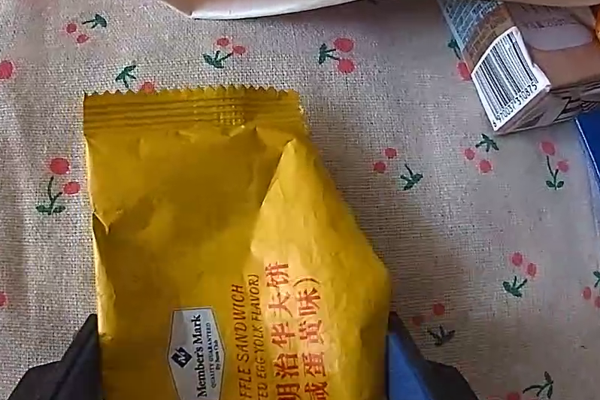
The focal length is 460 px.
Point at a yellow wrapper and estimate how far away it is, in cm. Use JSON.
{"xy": [245, 292], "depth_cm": 11.0}
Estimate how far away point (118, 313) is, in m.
0.105
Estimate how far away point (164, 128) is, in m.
0.113
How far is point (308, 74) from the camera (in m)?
0.135
